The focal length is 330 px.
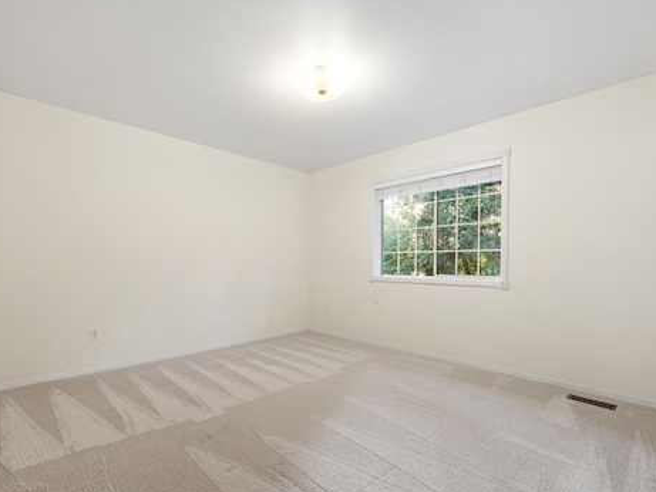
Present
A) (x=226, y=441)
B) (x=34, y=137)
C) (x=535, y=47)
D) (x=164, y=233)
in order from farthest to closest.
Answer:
(x=164, y=233), (x=34, y=137), (x=535, y=47), (x=226, y=441)

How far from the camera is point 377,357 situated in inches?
146

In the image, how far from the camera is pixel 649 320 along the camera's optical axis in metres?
2.52

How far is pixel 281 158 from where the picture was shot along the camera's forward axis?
463cm

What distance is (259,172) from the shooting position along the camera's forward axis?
467 cm

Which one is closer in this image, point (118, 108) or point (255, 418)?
point (255, 418)

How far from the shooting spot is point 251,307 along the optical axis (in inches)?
175

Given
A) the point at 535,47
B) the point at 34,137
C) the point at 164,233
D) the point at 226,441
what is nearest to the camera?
the point at 226,441

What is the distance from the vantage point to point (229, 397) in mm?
2575

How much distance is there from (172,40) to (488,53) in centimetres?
206

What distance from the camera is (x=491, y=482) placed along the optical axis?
159 centimetres

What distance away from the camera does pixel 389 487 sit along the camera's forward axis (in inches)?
60.6

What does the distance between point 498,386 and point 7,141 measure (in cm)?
465

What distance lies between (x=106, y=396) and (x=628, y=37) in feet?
14.5

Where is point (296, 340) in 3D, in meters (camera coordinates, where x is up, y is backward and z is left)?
(-1.32, -4.50, 0.44)

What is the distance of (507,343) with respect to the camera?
3191 mm

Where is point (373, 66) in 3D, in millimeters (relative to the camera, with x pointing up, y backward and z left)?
(1268, -2484, -317)

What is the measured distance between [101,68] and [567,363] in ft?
14.3

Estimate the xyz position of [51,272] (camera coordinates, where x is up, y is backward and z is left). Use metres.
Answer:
(-0.25, -2.95, 2.49)

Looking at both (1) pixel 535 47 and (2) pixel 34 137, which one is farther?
(2) pixel 34 137

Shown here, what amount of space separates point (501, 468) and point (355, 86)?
2.74 meters

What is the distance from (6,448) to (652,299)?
437cm

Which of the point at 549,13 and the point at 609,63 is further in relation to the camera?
the point at 609,63
